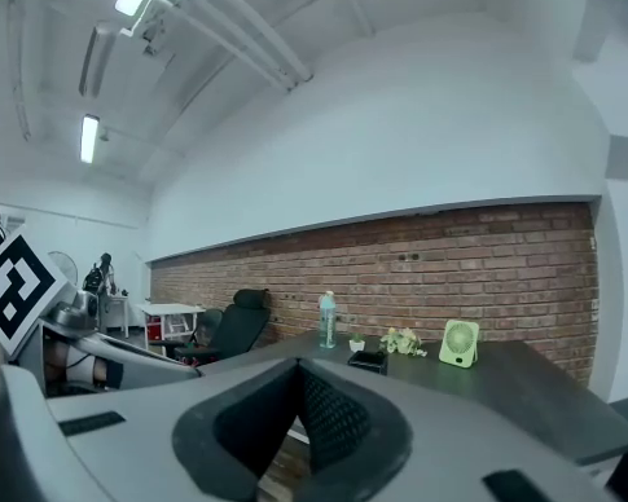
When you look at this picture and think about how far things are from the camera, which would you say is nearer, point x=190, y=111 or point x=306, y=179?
Point x=306, y=179

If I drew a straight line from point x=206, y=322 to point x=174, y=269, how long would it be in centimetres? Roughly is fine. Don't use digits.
One hundred forty-one centimetres

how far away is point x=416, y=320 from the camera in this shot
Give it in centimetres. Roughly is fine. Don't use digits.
Ninety-five centimetres

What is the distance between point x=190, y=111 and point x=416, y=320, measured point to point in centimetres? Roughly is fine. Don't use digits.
Three hundred twenty-five centimetres

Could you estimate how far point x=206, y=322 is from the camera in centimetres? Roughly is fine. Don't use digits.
One hundred seventy-nine centimetres

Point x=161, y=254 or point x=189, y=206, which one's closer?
Point x=189, y=206

